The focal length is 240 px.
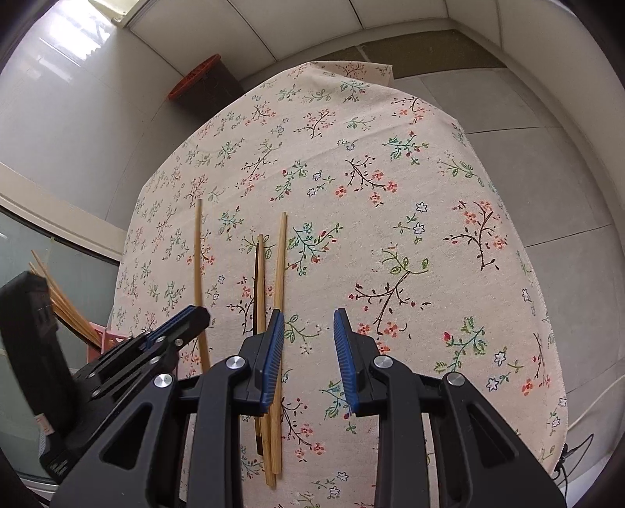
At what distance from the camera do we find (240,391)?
0.218 ft

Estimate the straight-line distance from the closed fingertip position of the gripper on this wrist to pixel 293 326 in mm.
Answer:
63

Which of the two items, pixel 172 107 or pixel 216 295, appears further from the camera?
pixel 172 107

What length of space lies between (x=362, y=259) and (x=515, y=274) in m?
0.12

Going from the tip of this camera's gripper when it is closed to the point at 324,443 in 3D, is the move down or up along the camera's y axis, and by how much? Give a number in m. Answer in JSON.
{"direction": "down", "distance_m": 0.104}

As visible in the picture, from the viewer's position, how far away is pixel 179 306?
0.867ft

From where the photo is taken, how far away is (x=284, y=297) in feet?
0.66

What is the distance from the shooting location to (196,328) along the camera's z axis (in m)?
0.16

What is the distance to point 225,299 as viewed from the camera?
9.12 inches

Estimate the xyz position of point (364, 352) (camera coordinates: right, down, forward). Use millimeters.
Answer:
(22, 36, 86)

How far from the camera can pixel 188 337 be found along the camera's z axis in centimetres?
15.0

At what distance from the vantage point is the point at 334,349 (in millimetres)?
168

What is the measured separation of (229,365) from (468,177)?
0.678 ft

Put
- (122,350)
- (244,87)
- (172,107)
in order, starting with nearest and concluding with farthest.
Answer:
1. (122,350)
2. (172,107)
3. (244,87)

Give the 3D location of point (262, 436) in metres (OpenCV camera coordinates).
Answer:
(-0.039, 0.151, 0.162)

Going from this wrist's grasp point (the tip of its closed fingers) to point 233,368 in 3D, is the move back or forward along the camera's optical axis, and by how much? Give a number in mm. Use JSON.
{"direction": "back", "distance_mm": 56}

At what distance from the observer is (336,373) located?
0.527 feet

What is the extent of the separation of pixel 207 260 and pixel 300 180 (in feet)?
0.46

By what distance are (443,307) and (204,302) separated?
0.755 ft

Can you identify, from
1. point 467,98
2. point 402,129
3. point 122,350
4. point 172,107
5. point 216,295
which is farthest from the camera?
point 172,107

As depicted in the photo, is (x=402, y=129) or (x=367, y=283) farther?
(x=402, y=129)

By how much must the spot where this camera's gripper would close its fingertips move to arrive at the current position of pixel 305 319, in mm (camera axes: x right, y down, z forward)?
(-3, 11, 57)

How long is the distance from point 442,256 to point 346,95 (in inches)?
9.03

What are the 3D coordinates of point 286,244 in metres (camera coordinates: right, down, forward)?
(-0.019, -0.013, 0.217)

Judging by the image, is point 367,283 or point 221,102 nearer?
point 367,283

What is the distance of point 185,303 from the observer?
0.26 meters

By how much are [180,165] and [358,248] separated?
1.263ft
